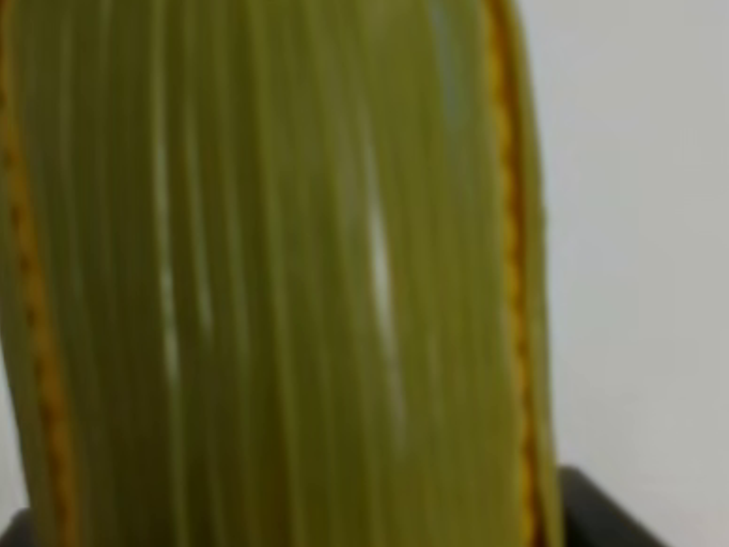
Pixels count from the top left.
**Along the viewing direction, how far away is the spot at pixel [581, 121]?**
about 251 mm

**From this vantage point, how far off is the spot at pixel [675, 145]?**
about 269 mm

**What is the depth value of the spot at pixel [632, 485]?**
about 259 mm

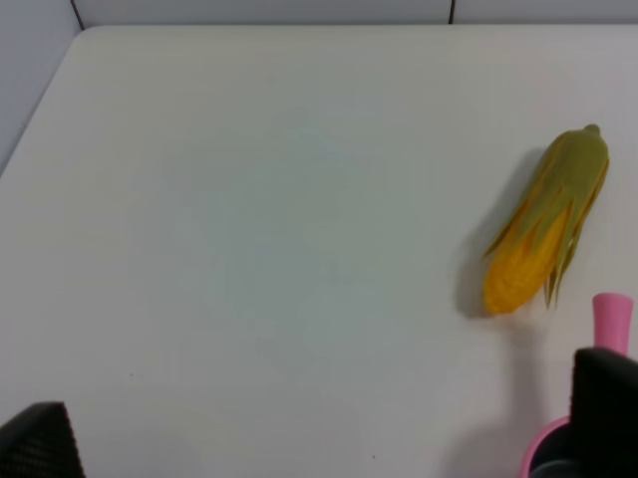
**Along the viewing direction, how far away is the spot at pixel [232, 303]?**
about 438 mm

**From this vantage point, how far off is the spot at pixel [271, 39]?**
about 658 mm

**What is the depth value of the spot at pixel [164, 347]?**
about 416 mm

